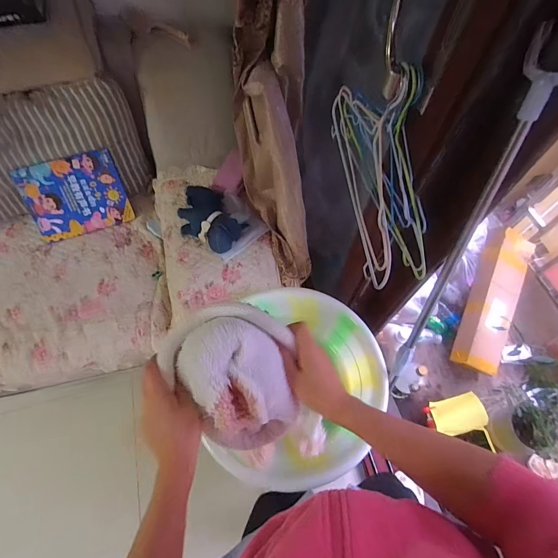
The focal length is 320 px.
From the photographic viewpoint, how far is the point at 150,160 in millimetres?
1245

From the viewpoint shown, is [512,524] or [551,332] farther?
[551,332]

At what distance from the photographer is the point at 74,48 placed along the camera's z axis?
96.9 centimetres

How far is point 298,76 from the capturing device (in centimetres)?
88.5

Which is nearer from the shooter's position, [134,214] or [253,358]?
[253,358]

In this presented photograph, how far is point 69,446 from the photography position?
1257 millimetres

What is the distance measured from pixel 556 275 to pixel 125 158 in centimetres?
178.2

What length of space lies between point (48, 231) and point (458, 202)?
1207 mm

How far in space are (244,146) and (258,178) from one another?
0.341 ft

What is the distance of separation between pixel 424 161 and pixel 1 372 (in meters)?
1.177

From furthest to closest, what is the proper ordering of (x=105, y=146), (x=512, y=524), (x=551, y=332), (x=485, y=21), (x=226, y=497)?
(x=551, y=332) > (x=105, y=146) > (x=226, y=497) > (x=485, y=21) > (x=512, y=524)

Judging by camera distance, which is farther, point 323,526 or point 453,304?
point 453,304

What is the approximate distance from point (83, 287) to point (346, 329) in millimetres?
807

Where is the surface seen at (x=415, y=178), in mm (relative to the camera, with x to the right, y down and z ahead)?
(214, -159, 508)

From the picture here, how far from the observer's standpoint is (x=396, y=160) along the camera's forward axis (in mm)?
512

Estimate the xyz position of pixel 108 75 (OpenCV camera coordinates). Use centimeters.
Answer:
(-56.5, -67.8, 107.3)

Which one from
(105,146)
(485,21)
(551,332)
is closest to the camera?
(485,21)

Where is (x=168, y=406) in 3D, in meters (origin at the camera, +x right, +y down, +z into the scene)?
(-0.133, 0.154, 0.390)

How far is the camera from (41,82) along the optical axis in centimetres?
100.6

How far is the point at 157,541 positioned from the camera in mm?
325

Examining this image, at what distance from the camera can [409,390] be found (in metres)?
1.252

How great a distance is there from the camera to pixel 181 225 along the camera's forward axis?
1.023 meters

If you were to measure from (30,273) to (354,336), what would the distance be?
1.017 metres
